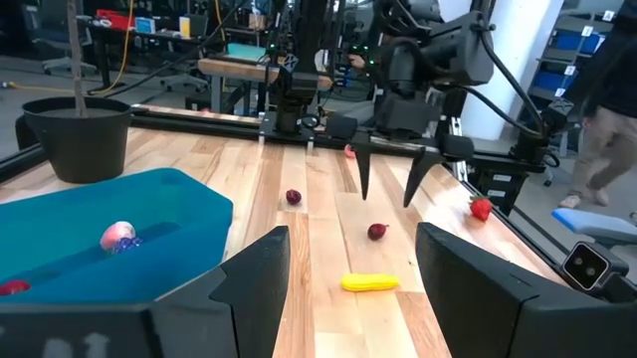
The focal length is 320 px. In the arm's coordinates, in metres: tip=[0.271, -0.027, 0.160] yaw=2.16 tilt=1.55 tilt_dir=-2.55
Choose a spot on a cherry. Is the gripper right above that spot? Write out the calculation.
Cherry: pixel (376, 230)
Spot straight below the gripper: below the image
Gap right in the image ≈ 0.085 m
Gap up in the image ≈ 0.284 m
Image right, in the arm's axes = (cos(yaw), sin(yaw)) = (cos(2.16), sin(2.16)) = (-0.556, 0.831)
Image up, in the arm's axes = (-sin(yaw), cos(yaw)) = (-0.831, -0.556)
Move = gap right × image right + gap up × image up = 0.085 × (-0.556, 0.831) + 0.284 × (-0.831, -0.556) = (-0.283, -0.087) m
New position = tip + move = (0.271, -0.027) + (-0.283, -0.087) = (-0.012, -0.114) m
Length of the move = √((-0.283)² + (-0.087)²) = 0.296 m
Lined up (within 0.02 m)? 0.296 ≥ 0.02, so no
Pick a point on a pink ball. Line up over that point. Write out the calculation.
Pink ball: pixel (120, 230)
Spot straight below the gripper: below the image
Gap right in the image ≈ -0.197 m
Gap up in the image ≈ 0.188 m
Image right, in the arm's axes = (cos(yaw), sin(yaw)) = (cos(2.16), sin(2.16)) = (-0.556, 0.831)
Image up, in the arm's axes = (-sin(yaw), cos(yaw)) = (-0.831, -0.556)
Move = gap right × image right + gap up × image up = -0.197 × (-0.556, 0.831) + 0.188 × (-0.831, -0.556) = (-0.047, -0.268) m
New position = tip + move = (0.271, -0.027) + (-0.047, -0.268) = (0.224, -0.295) m
Length of the move = √((-0.047)² + (-0.268)²) = 0.272 m
Lined up before the move (within 0.02 m)? 0.272 ≥ 0.02, so no
